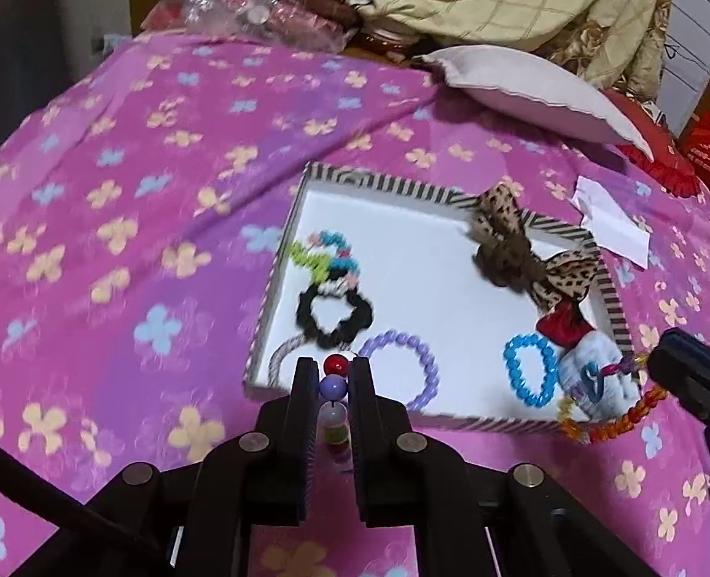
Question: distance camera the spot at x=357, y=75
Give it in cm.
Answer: about 58 centimetres

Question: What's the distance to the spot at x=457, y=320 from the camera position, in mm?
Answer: about 318 millimetres

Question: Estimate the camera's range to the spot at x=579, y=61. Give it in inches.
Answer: about 31 inches

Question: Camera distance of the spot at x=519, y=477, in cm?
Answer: about 7 centimetres

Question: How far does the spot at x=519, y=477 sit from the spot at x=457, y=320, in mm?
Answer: about 257 millimetres

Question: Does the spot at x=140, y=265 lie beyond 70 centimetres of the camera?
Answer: no

